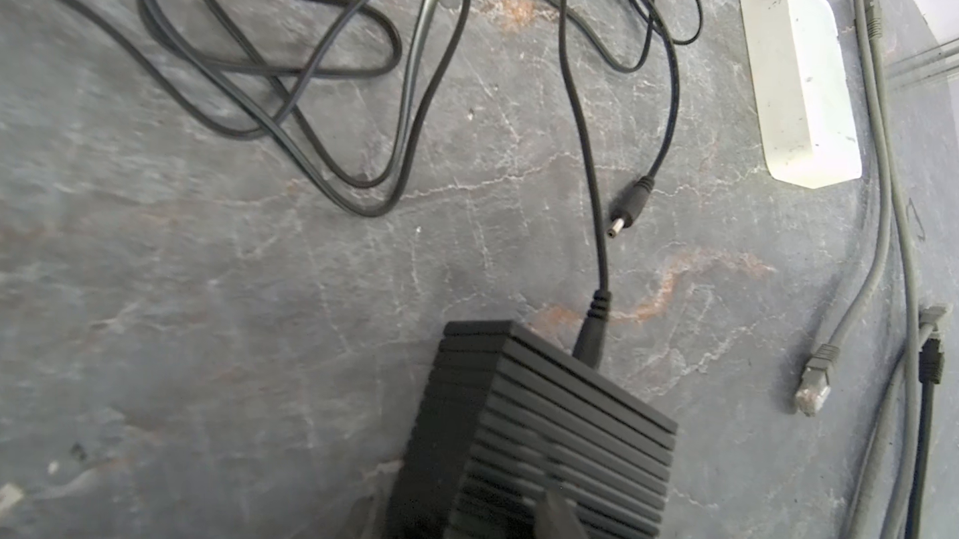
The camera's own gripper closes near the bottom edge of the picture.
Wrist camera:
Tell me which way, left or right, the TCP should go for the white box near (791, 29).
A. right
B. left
A
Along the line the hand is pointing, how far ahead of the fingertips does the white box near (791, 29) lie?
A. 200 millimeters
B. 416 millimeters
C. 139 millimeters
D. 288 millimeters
A
